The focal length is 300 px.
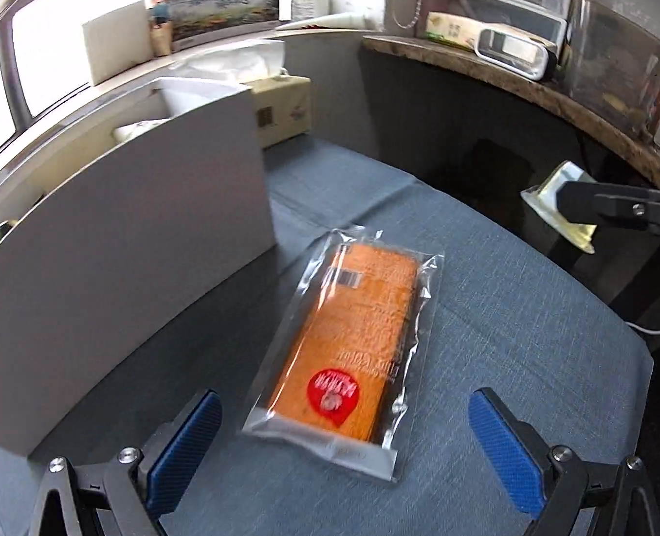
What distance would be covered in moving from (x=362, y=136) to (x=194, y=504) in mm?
709

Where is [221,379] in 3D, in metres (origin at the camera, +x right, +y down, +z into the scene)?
(-0.064, 0.062, 0.156)

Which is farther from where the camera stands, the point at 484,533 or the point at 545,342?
the point at 545,342

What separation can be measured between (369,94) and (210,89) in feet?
1.693

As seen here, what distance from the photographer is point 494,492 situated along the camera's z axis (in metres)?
0.106

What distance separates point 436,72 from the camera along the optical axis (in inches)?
27.45

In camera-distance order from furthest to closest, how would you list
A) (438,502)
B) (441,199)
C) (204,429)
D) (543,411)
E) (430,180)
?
(430,180), (441,199), (543,411), (438,502), (204,429)

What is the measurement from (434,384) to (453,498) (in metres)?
0.067

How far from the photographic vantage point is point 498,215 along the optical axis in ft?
3.589

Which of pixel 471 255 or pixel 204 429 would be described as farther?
pixel 471 255

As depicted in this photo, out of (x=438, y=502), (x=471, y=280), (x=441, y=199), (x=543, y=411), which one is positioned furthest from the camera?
(x=441, y=199)

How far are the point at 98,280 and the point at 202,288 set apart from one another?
3.00 inches

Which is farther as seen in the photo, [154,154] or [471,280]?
[471,280]

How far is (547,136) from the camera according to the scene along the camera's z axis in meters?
0.783

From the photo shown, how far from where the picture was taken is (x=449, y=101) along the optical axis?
0.846 m

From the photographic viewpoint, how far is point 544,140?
80.1 centimetres

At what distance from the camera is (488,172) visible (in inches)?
41.26

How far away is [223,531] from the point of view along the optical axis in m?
0.098

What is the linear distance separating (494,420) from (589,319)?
0.188 m

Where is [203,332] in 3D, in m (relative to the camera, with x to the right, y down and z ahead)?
(-0.081, 0.039, 0.176)

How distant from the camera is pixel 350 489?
117 millimetres

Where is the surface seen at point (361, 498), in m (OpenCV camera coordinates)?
(0.014, 0.111, 0.113)

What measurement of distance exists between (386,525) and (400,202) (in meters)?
0.243
